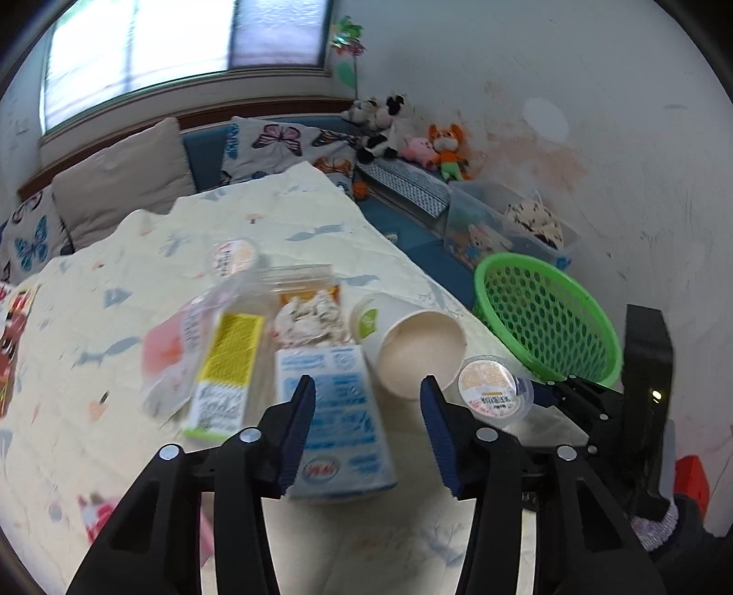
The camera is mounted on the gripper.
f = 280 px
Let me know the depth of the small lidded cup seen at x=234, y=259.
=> I'd say 287 mm.
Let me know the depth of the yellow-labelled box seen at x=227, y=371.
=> I'd say 163 mm.
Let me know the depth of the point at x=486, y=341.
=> I'd say 284 mm.
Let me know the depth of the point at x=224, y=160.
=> I'd say 913 mm.
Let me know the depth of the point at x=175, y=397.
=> I'd say 155 mm.
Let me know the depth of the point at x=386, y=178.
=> I'd say 1146 mm.
